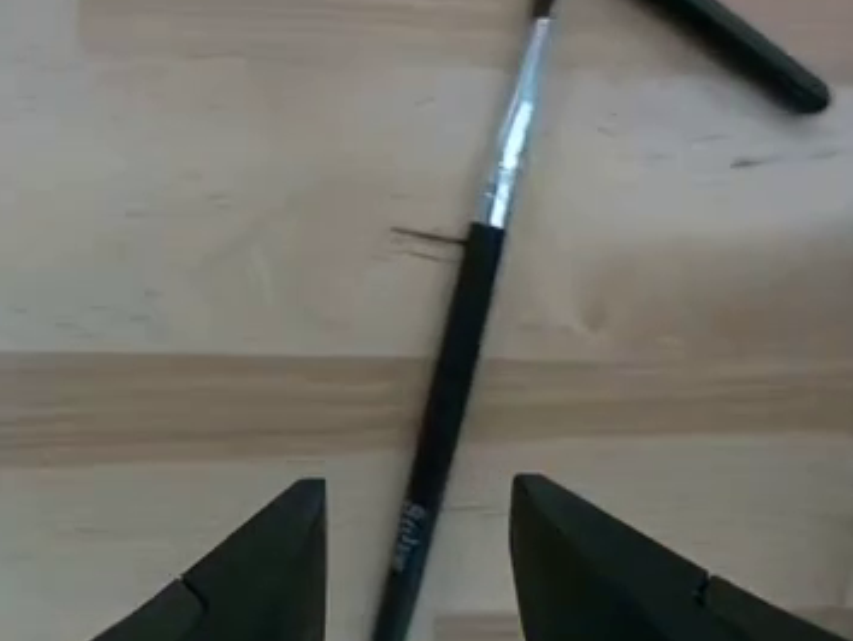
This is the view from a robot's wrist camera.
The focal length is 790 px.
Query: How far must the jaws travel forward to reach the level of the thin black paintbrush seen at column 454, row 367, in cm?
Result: Around 2.6 centimetres to go.
